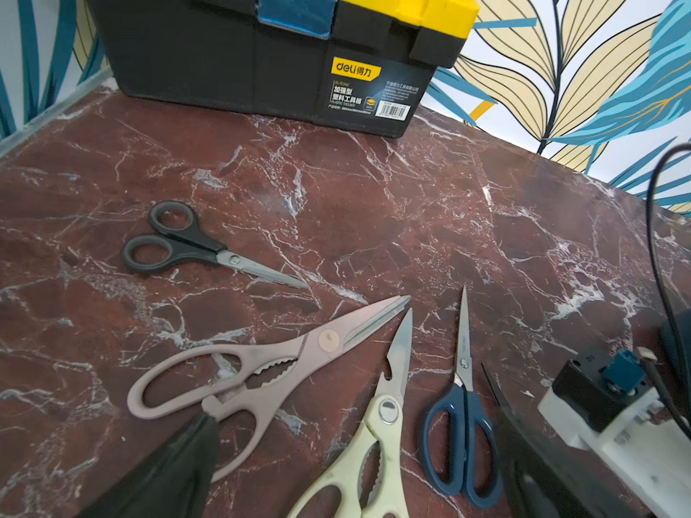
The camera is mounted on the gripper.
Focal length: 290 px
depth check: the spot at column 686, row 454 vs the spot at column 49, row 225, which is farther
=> The spot at column 49, row 225.
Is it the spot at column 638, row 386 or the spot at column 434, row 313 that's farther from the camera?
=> The spot at column 434, row 313.
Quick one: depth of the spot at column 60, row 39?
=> Approx. 32.3 cm.
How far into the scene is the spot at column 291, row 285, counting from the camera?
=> Approx. 24.5 cm.
